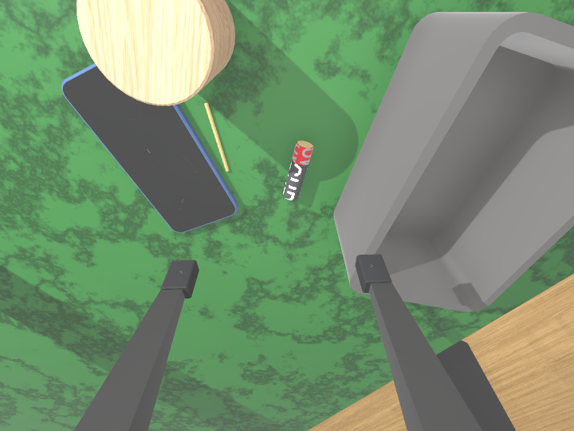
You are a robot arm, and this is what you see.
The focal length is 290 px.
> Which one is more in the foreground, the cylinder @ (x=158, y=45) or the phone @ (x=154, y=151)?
the cylinder
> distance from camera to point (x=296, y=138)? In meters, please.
approximately 0.233 meters
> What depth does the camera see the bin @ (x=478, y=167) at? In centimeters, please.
approximately 24.6 centimeters
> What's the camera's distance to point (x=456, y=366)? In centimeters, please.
approximately 152.9 centimeters
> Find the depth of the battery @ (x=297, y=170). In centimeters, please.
approximately 23.4 centimeters
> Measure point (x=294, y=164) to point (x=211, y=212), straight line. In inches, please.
approximately 3.6 inches
